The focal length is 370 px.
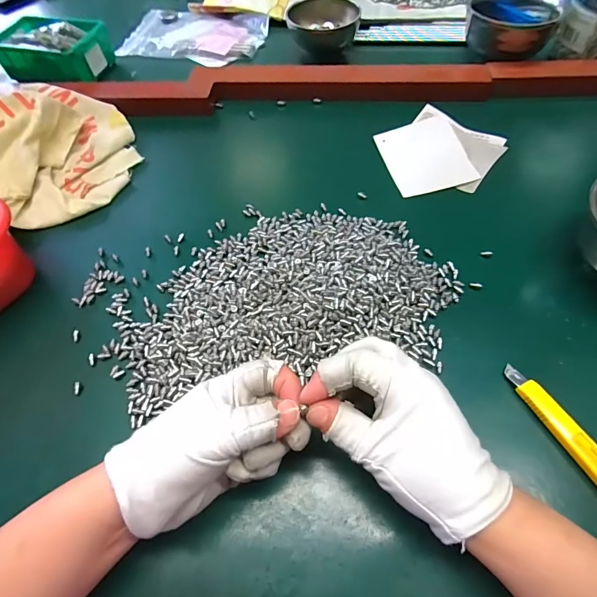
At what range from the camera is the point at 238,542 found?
0.773 ft

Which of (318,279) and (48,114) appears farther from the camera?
(48,114)

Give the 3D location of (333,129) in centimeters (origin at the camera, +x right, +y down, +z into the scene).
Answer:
(4.5, -21.5, 47.9)

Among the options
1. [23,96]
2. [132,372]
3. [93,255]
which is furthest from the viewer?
[23,96]

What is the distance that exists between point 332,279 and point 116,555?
0.249 m

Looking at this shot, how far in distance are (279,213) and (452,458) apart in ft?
0.971

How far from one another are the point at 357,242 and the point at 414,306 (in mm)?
85

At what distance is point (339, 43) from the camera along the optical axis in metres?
0.573

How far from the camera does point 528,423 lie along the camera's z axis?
266 millimetres

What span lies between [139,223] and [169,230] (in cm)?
3.8

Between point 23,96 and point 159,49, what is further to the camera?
point 159,49

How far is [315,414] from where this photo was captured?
0.212 metres

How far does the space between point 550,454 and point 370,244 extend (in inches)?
8.82

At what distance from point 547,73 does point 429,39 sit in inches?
7.64

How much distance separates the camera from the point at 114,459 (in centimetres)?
19.7

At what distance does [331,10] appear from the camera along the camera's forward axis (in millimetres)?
582

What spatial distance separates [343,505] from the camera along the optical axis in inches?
9.62

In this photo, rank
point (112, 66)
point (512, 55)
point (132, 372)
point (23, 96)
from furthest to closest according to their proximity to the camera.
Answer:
point (112, 66) > point (512, 55) > point (23, 96) > point (132, 372)

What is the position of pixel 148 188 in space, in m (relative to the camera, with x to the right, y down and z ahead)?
(-0.175, -0.128, 0.442)

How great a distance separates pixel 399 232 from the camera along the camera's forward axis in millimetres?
377

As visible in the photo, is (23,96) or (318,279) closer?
(318,279)

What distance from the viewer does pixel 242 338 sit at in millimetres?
307

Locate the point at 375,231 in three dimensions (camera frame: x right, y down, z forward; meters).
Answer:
(0.079, -0.068, 0.377)
